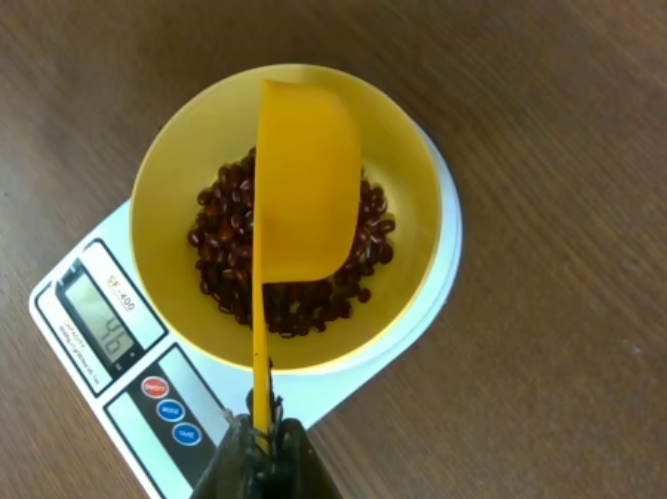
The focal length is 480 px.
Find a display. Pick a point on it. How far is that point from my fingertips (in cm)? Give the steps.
Where the fingertips would meet: at (273, 442), depth ≈ 9.5 cm
Display: at (108, 332), depth ≈ 25.6 cm
Ahead = object depth - fingertip depth = 25.6 - 9.5 = 16.1 cm
Right of the fingertips ≈ -8.8 cm
Down from the fingertips ≈ 0.1 cm
Distance = sqrt(ahead^2 + right^2 + down^2) = sqrt(16.1^2 + (-8.8)^2 + 0.1^2) = 18.3 cm
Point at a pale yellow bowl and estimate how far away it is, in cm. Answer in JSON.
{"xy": [205, 139], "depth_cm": 21.1}
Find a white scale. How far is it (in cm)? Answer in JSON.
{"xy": [157, 391], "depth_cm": 24.6}
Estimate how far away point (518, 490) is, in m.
0.228
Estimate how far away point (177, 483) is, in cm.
23.9
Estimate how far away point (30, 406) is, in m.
0.278
